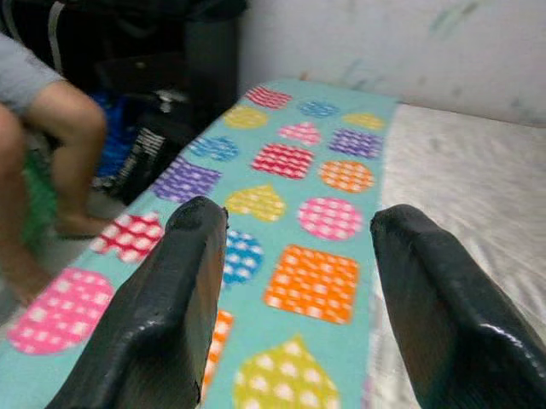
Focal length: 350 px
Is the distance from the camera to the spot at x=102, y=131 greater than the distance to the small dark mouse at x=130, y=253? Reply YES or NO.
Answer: There isn't a small dark mouse in this view.
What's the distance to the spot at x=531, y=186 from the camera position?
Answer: The depth is 83.7 centimeters.
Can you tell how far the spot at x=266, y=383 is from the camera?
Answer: Estimated at 42.9 centimeters.
